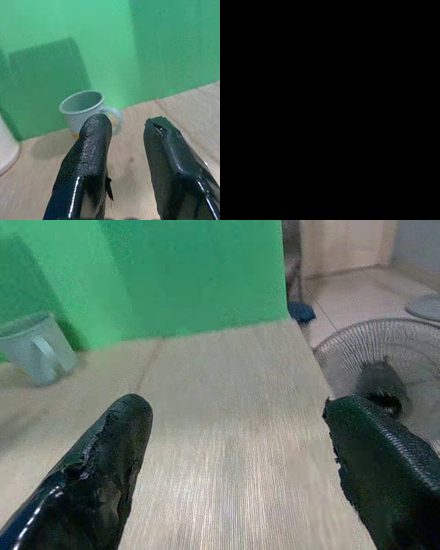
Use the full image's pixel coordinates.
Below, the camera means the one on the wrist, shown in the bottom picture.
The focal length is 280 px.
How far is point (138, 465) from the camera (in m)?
0.087
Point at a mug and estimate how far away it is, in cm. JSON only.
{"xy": [34, 346], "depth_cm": 39.1}
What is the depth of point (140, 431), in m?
0.087
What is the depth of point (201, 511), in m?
0.204
